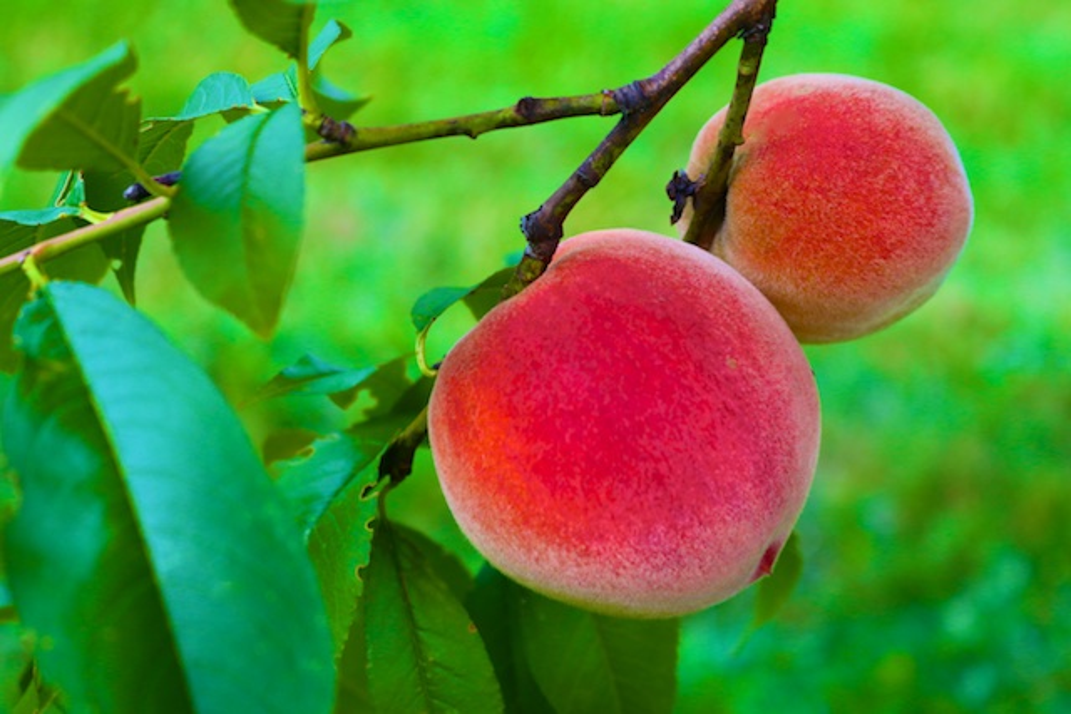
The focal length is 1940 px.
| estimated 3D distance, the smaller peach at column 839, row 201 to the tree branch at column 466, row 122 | 99 mm |
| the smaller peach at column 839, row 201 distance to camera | 412 mm |
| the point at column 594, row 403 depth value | 350 mm |
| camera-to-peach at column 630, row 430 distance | 349 mm |
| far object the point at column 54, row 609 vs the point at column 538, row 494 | The point at column 538, row 494 |
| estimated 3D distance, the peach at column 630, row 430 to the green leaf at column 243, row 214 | 82 mm |
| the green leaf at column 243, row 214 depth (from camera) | 313 mm |
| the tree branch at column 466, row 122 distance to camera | 350 mm |
